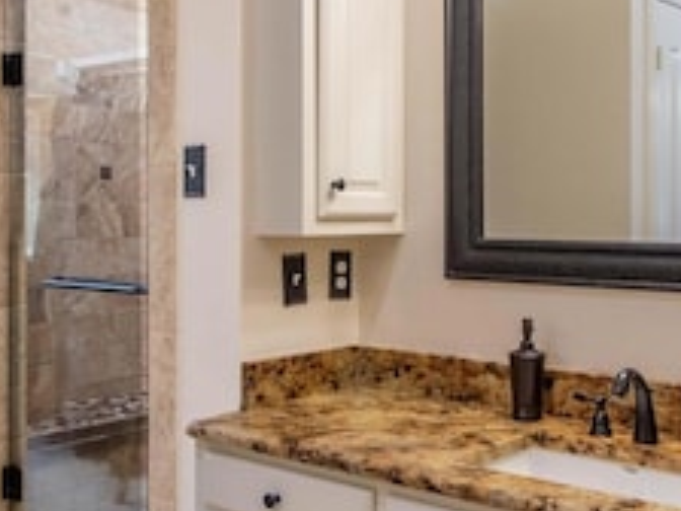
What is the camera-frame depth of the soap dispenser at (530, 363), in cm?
209.4
